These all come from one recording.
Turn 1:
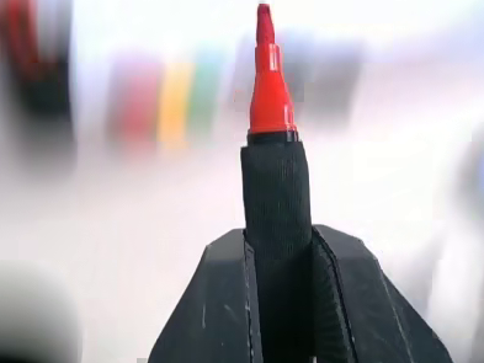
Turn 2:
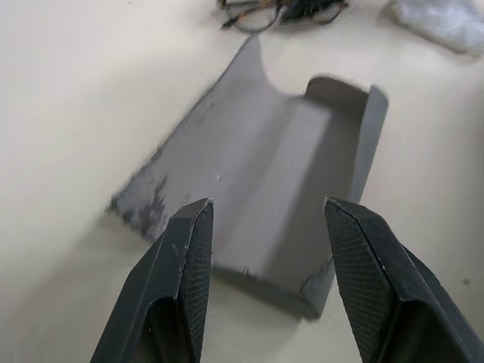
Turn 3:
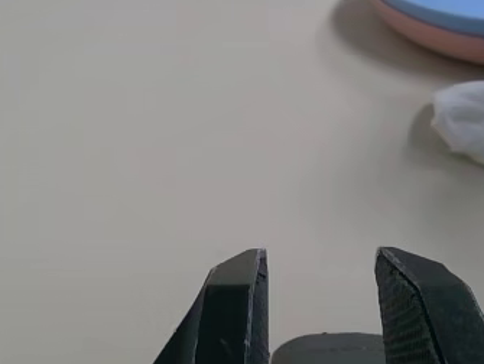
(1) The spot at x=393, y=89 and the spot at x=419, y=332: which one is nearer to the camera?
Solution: spot at x=419, y=332
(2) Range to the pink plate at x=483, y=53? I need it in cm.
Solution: 31.5
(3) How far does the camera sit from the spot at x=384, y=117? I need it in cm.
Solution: 28.9
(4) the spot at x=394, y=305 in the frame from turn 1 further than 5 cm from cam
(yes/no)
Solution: Yes.
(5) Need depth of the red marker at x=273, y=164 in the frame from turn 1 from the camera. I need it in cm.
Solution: 9.2
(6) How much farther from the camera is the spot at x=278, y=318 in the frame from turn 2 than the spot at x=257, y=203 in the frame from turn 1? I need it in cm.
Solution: 4.5
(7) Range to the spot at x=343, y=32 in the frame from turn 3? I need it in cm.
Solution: 36.9
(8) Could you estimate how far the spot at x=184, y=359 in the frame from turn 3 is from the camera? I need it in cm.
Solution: 6.9
